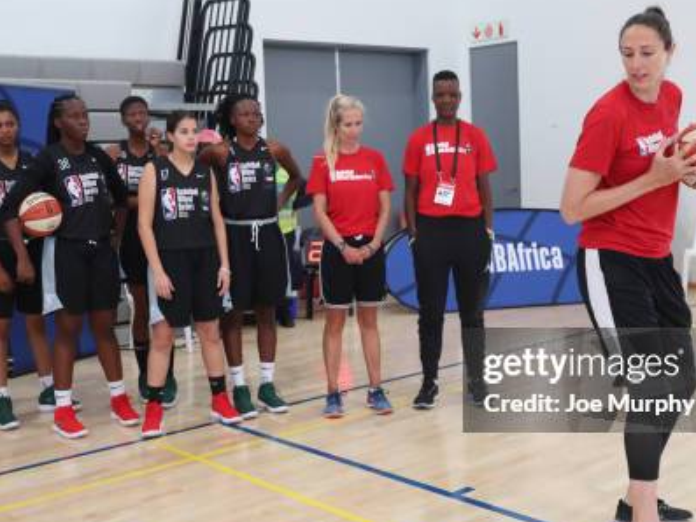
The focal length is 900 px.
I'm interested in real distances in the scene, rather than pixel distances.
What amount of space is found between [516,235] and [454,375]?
313cm

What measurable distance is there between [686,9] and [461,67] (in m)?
2.95

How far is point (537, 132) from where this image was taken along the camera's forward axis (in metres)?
10.5

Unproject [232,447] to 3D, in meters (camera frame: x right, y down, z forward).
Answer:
(-0.57, 0.92, 4.45)

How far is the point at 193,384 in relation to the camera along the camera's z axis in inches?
230

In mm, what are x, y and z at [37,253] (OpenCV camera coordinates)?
(-1662, -42, 4883)

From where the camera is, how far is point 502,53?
10.8m

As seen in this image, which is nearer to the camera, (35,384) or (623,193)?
(623,193)

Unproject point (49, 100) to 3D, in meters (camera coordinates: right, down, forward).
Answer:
(-2.20, -1.18, 6.71)

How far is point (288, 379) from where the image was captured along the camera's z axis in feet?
19.3

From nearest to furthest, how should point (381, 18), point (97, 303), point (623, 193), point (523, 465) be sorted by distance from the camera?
1. point (623, 193)
2. point (523, 465)
3. point (97, 303)
4. point (381, 18)

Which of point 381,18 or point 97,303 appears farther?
point 381,18

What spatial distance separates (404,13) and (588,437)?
24.7ft

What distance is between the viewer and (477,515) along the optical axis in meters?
3.41

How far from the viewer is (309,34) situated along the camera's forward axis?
10034 mm

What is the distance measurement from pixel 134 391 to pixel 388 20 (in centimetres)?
641

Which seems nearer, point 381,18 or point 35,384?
point 35,384

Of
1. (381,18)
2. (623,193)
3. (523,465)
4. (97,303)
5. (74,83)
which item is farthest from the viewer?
(381,18)

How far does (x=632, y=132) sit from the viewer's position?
2605mm

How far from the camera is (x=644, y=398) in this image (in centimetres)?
262

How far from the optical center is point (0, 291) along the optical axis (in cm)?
479

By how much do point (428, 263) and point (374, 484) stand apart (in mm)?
1372

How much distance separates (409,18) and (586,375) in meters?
6.40
